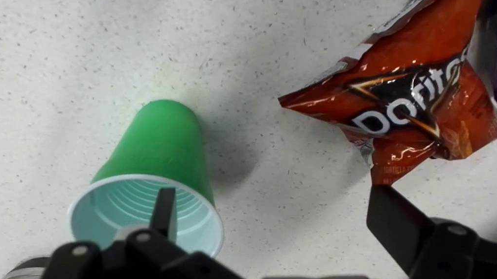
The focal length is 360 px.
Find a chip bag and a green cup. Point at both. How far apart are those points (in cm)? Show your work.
Chip bag: pixel (401, 94), depth ≈ 20.8 cm
Green cup: pixel (155, 160), depth ≈ 20.1 cm
Offset across the image ≈ 14.7 cm
Depth offset = 20.8 - 20.1 = 0.7 cm
Straight-line distance = √(offset across the image² + depth offset²) = √(14.7² + 0.7²) = 14.7 cm
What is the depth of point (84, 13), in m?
0.251
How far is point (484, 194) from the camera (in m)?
0.344
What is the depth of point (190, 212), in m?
0.264
